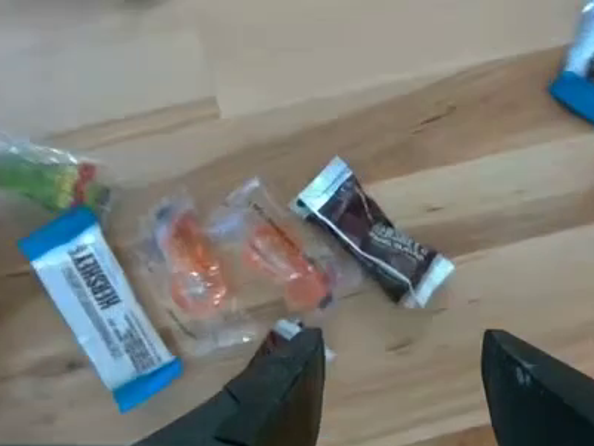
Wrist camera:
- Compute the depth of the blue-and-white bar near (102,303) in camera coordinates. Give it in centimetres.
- About 21.4 cm.
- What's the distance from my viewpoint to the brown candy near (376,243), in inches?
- About 8.9 in.
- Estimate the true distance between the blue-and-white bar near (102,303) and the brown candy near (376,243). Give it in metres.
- About 0.127 m.
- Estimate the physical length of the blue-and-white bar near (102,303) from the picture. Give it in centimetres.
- About 9.1 cm.
